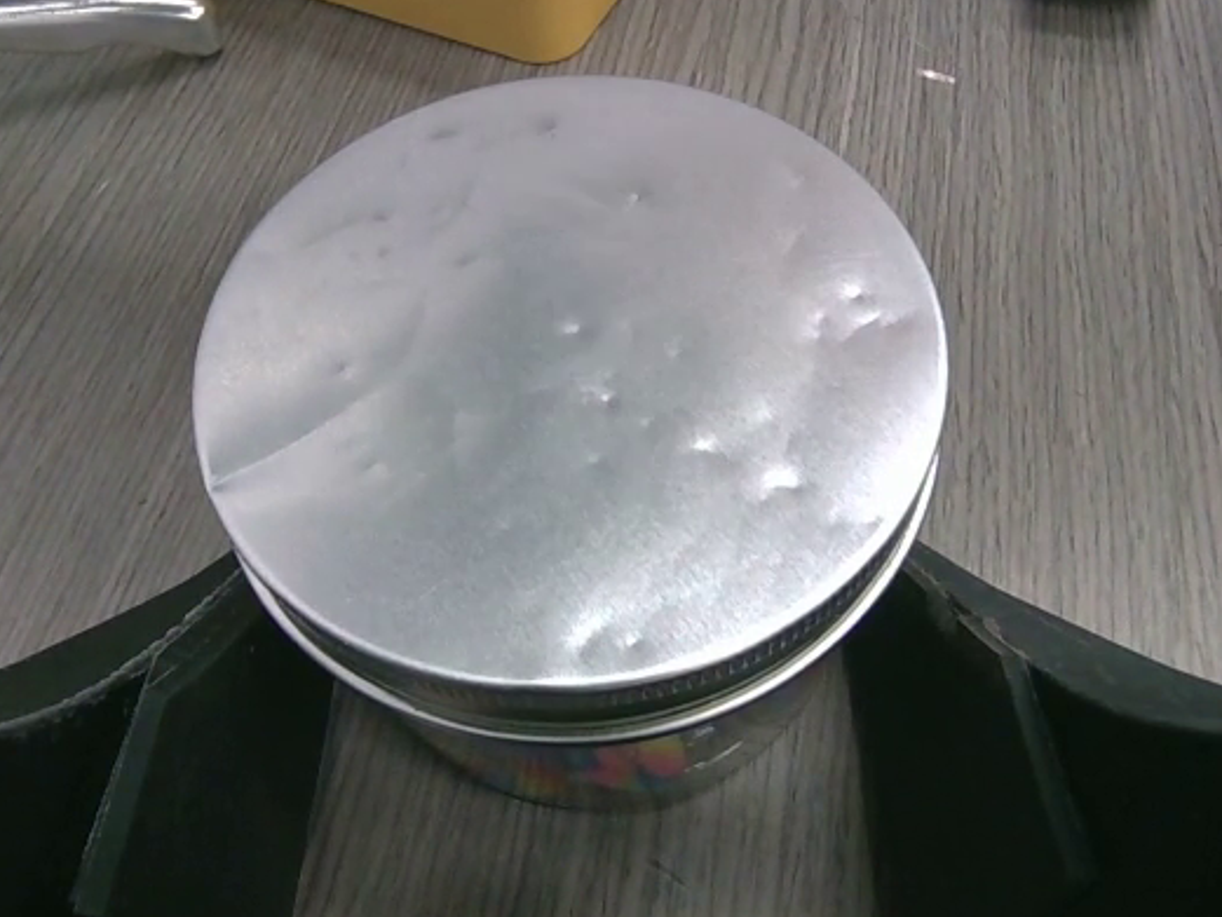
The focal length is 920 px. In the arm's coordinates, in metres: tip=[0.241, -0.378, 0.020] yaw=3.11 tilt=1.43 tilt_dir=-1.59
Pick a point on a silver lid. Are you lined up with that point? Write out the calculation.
Silver lid: at (573, 371)
Going straight down, the gripper lands at: (598, 535)
Error right in the image ≈ 0.003 m
Error up in the image ≈ -0.009 m (measured in the arm's xy plane; from this camera angle, the point appears above the landing spot)
Image right, in the arm's axes = (cos(yaw), sin(yaw)) = (cos(3.11), sin(3.11)) = (-1.000, 0.032)
Image up, in the arm's axes = (-sin(yaw), cos(yaw)) = (-0.032, -1.000)
Move = error right × image right + error up × image up = 0.003 × (-1.000, 0.032) + (-0.009) × (-0.032, -1.000) = (-0.003, 0.009) m
Target = tip + move = (0.241, -0.378) + (-0.003, 0.009) = (0.238, -0.369) m
Distance to move = √((-0.003)² + 0.009²) = 0.009 m
Lined up (within 0.02 m)? 0.009 < 0.02, so yes
